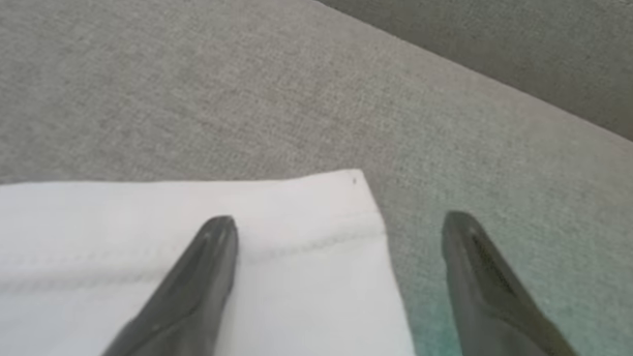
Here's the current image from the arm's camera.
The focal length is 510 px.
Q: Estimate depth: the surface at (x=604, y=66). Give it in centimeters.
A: About 26.6 cm.
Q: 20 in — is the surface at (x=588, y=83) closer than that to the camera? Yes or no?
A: Yes.
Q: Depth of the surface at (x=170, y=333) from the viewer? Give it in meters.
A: About 0.077 m.
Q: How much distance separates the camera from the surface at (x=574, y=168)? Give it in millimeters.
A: About 152 mm.
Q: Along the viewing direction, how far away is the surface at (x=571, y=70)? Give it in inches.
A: About 10.7 in.
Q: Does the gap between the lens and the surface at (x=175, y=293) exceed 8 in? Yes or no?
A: No.
